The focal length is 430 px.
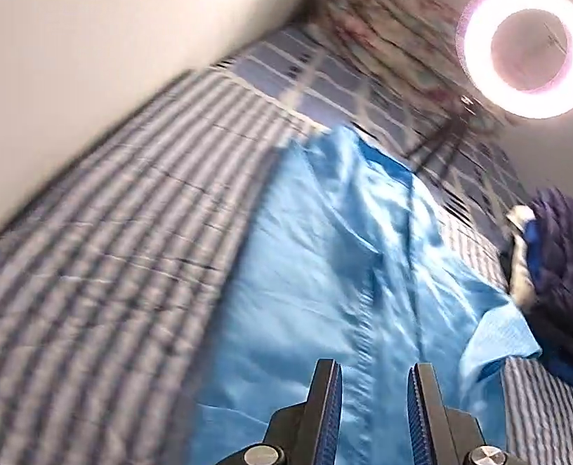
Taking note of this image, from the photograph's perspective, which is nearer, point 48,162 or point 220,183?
point 48,162

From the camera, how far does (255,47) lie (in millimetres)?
920

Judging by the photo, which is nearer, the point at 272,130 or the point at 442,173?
the point at 272,130

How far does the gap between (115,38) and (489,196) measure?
1025 millimetres

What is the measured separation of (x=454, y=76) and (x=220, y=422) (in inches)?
48.00

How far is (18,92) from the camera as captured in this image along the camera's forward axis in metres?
0.24

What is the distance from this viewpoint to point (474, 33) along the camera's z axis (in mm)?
695

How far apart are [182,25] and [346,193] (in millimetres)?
315

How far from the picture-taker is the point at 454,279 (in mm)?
607

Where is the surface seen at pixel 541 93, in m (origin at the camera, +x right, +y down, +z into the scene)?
(0.481, -0.286, 0.712)

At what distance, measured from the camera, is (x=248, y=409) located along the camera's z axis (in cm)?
30.7

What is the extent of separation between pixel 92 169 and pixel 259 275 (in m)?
0.20

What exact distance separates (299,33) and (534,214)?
84.6 cm

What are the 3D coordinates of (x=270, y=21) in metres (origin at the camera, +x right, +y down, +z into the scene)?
(-0.058, -0.518, 0.982)

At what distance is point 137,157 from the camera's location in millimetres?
445

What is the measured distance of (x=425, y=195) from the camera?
0.70 meters

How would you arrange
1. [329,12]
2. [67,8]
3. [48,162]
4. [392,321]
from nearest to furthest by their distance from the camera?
[67,8]
[48,162]
[392,321]
[329,12]

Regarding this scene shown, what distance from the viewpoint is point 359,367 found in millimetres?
396

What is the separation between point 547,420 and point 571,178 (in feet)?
5.43

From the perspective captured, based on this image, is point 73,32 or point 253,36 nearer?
point 73,32

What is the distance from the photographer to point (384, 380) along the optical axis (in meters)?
0.40

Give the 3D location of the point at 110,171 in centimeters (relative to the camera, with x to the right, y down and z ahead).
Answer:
(-17.7, -6.2, 40.6)

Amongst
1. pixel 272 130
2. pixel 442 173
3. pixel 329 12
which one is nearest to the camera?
pixel 272 130
